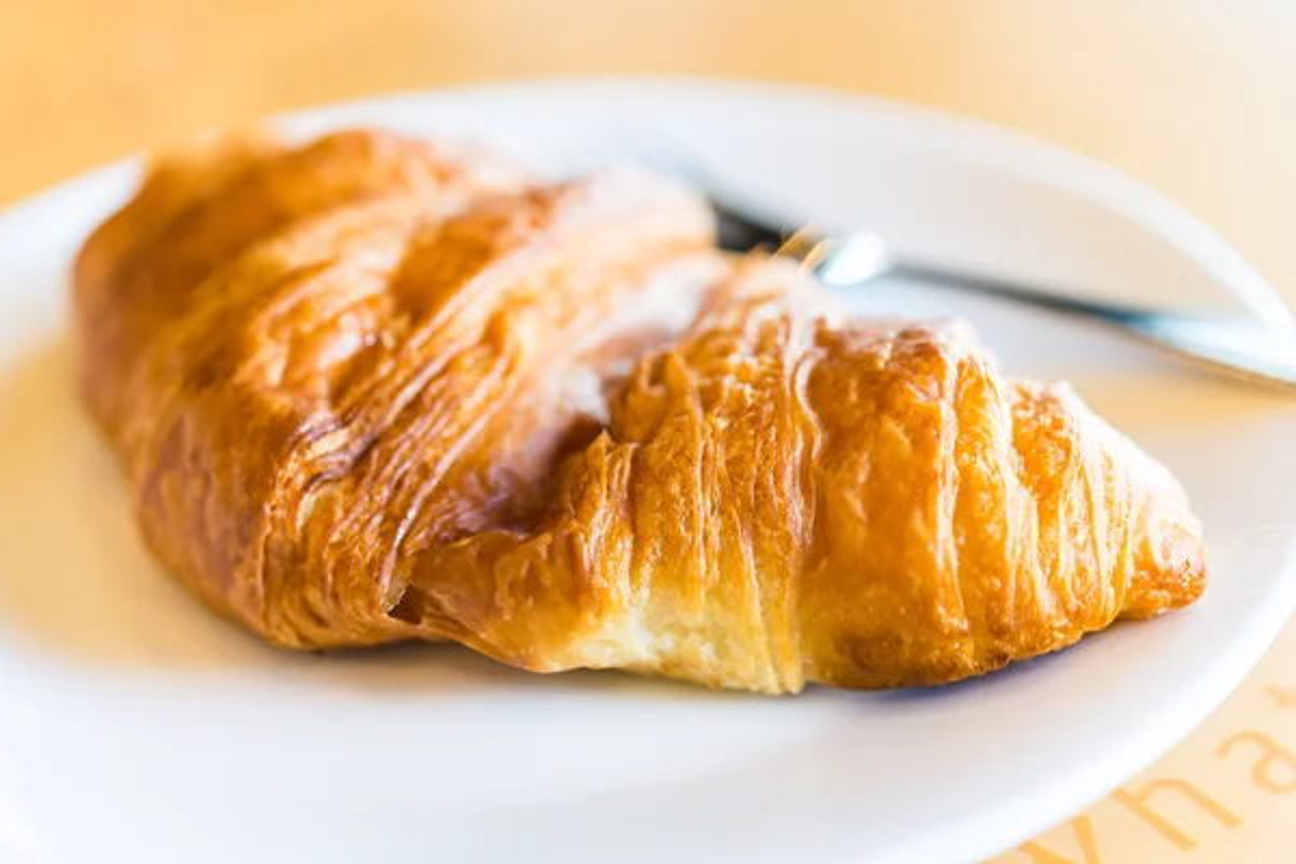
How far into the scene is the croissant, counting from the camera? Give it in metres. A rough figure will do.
approximately 0.26 metres

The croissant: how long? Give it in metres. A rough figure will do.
approximately 0.14 metres

